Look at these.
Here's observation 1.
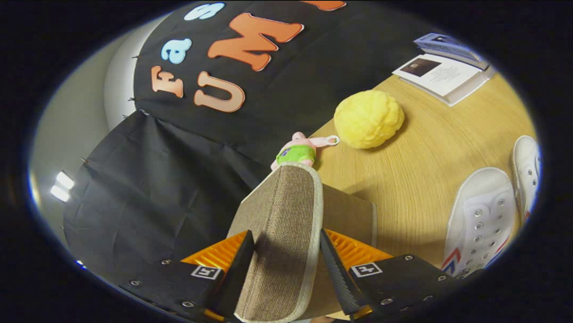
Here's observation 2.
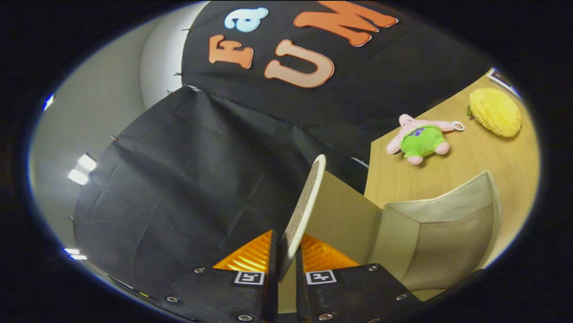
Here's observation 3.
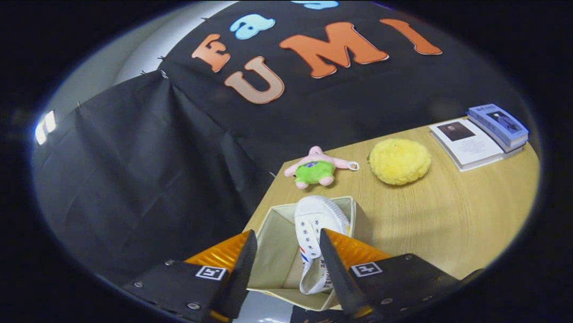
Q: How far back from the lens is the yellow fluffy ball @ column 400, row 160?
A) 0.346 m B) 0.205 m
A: A
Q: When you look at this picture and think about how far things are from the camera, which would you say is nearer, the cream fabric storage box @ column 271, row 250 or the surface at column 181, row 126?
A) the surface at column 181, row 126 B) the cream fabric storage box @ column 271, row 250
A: B
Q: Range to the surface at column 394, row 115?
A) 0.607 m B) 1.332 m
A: A
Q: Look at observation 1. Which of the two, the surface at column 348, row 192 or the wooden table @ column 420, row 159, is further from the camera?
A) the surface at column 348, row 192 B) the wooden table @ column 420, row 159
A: A
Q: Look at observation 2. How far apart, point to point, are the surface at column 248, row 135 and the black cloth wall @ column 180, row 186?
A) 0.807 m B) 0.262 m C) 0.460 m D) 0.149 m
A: C
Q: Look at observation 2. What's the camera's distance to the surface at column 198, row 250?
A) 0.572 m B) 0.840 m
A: A
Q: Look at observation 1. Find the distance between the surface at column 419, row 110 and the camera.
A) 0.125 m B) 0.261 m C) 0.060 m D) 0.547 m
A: B
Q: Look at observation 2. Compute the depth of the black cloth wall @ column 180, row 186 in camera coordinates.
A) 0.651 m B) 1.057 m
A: A
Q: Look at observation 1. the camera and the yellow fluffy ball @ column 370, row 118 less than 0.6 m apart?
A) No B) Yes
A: B
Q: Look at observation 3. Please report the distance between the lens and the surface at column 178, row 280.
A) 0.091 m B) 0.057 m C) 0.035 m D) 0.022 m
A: B
